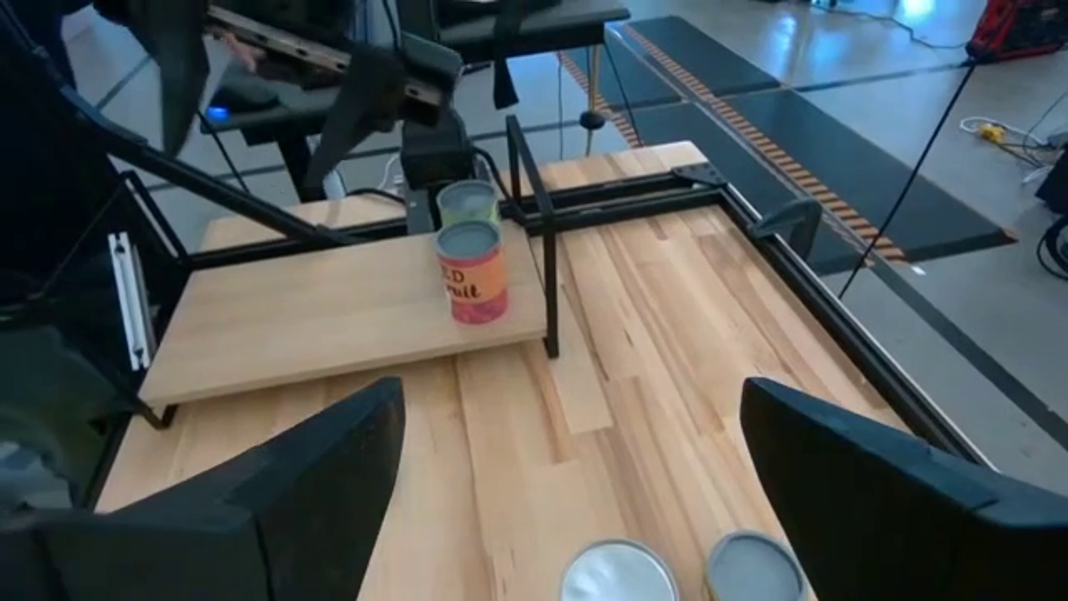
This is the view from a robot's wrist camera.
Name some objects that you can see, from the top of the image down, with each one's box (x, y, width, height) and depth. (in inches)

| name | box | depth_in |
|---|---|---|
| red and yellow can | [437, 220, 72, 104] | 20.1 |
| wooden shelf | [140, 224, 406, 182] | 22.6 |

